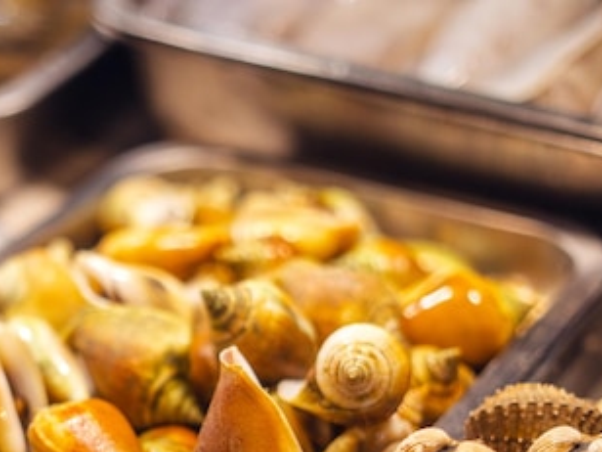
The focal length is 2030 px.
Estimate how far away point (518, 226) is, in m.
0.807
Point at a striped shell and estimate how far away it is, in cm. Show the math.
Position in the image: (530, 417)
Edge pixels: (466, 427), (599, 409)
Size in pixels = √((599 - 466)² + (427 - 409)²) = 134 px
Actual size ≈ 4.2 cm
Distance from the camera = focal length · actual size / size in pixels = 2030 · 4.2 / 134 = 63.6 cm
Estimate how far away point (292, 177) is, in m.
0.862
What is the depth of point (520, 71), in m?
0.848
